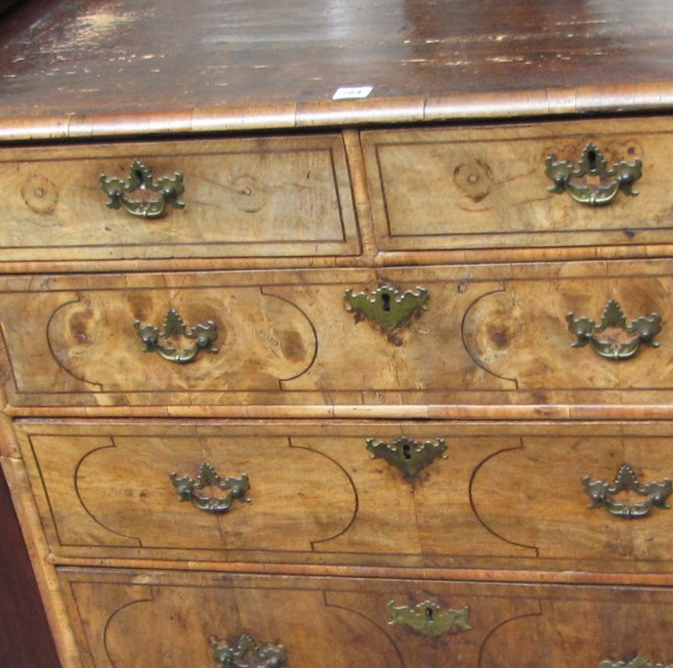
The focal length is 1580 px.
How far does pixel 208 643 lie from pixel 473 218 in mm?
687

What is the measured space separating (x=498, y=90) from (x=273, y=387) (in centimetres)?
44

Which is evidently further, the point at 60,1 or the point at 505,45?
the point at 60,1

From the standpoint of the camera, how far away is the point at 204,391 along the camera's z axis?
5.90ft

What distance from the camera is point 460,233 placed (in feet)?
5.33

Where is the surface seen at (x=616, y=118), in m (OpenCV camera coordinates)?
(0.27, -0.21, 1.52)

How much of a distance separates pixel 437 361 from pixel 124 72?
0.47 m

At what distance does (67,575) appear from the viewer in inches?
77.8

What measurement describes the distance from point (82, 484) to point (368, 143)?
0.59m

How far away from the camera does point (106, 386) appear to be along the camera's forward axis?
1.83 metres

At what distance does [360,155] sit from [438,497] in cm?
42

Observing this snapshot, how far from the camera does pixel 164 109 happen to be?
1643 millimetres

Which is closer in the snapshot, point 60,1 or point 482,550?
point 482,550

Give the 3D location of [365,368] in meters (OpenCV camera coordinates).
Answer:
(0.03, 0.04, 1.73)

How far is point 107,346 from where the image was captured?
5.91ft

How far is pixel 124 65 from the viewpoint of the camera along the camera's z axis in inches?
71.1

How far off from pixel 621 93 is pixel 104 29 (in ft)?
2.39

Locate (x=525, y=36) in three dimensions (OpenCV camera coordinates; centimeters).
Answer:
(20, -32, 170)

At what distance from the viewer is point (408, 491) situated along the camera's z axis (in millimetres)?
1795

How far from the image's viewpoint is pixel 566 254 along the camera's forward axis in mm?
1603

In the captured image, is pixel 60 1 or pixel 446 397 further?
pixel 60 1
